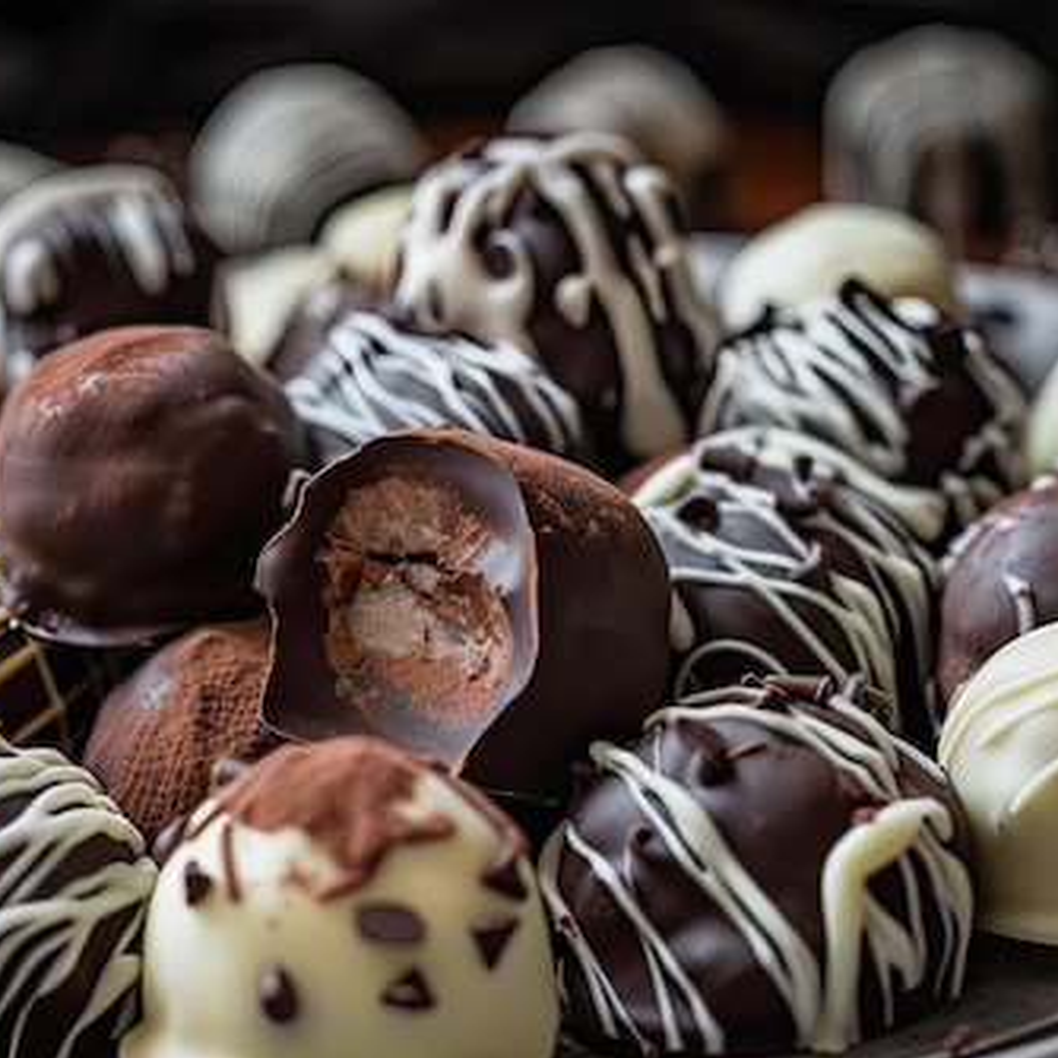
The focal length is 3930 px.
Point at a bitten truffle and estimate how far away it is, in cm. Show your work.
Pixel: (467, 606)
Opposite edges: (258, 571), (666, 644)
Size in pixels = sqrt((666 - 258)^2 + (644 - 571)^2) = 414 px
Physical size: about 3.2 cm
Distance = focal length * physical size / size in pixels = 3930 * 3.2 / 414 = 30.4 cm
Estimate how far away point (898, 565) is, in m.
0.34
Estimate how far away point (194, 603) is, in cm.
32.5
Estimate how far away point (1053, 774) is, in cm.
29.9
